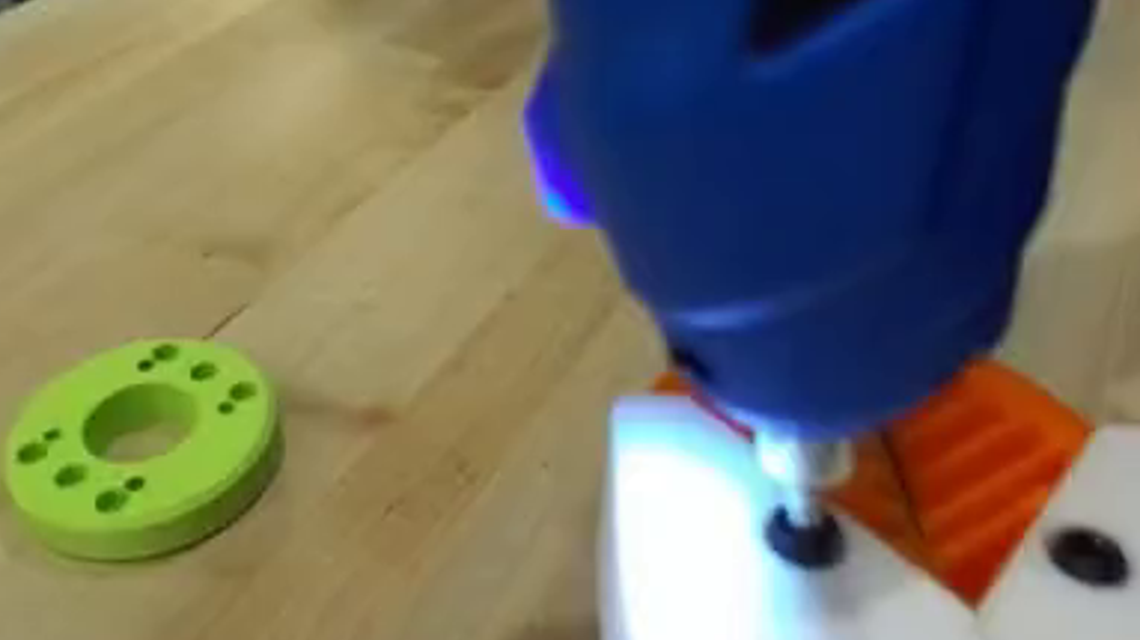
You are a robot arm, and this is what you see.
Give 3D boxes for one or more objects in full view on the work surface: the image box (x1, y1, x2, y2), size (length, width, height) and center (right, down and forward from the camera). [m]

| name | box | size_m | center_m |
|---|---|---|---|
| green round disc | [3, 339, 283, 560] | [0.084, 0.084, 0.021] | [-0.144, 0.046, 0.372] |

